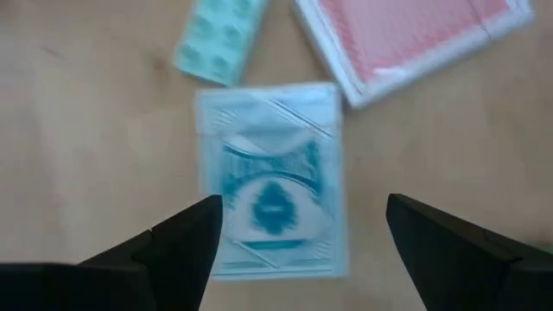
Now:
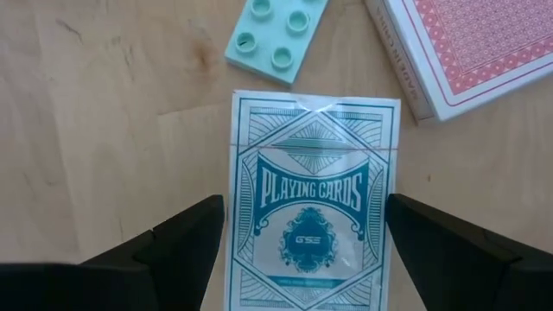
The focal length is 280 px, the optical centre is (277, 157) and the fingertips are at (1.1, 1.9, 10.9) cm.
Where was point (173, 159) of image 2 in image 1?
[144, 154]
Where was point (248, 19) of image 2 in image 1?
[193, 37]
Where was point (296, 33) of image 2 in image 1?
[232, 44]
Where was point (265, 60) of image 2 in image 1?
[208, 68]
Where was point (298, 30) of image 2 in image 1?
[233, 42]
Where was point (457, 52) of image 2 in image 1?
[362, 48]
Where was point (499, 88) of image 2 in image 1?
[400, 75]
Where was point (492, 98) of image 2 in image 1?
[395, 83]
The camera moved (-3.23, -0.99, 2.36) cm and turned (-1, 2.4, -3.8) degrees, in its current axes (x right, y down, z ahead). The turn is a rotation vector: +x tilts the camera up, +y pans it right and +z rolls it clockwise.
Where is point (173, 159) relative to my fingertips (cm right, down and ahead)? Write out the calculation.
Same point in image 1: (144, 154)
Lens distortion: small
Corrected for the turn = (144, 154) rotated by (1, -2.4, 3.8) degrees = (130, 140)
Shift in x = 130 - 173 = -43 px
Pixels from centre = 130 - 277 = -147 px
Depth = (focal length * move right - pixels from centre * move ahead) / shift = (280 * (-3.23) - (-147) * 2.36) / (-43) = (-904.4 - (-346.92)) / (-43) = -557.48 / (-43) = 13.0 cm
Right of the camera = (x - centre x) * depth / focal length = (173 - 277) * 13.0 / 280 = -4.8 cm
Down from the camera = (y - centre y) * depth / focal length = (159 - 157) * 13.0 / 280 = 0.1 cm
From the fingertips = (right, down, depth) - fingertips = (-4.8, 0.1, 13.0) - (1.1, 1.9, 10.9) = (-5.9, -1.8, 2.1) cm
Would closing now pinch that exact spot? no
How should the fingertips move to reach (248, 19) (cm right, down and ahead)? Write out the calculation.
Same point in image 1: (193, 37)
Lens distortion: small
Corrected for the turn = (193, 37) rotated by (1, -2.4, 3.8) degrees = (188, 24)
Shift in x = 188 - 248 = -60 px
Pixels from centre = 188 - 277 = -89 px
Depth = (focal length * move right - pixels from centre * move ahead) / shift = (280 * (-3.23) - (-89) * 2.36) / (-60) = (-904.4 - (-210.04)) / (-60) = -694.36 / (-60) = 11.6 cm
Right of the camera = (x - centre x) * depth / focal length = (248 - 277) * 11.6 / 280 = -1.2 cm
Down from the camera = (y - centre y) * depth / focal length = (19 - 157) * 11.6 / 280 = -5.7 cm
From the fingertips = (right, down, depth) - fingertips = (-1.2, -5.7, 11.6) - (1.1, 1.9, 10.9) = (-2.3, -7.6, 0.7) cm
Would closing now pinch that exact spot? no
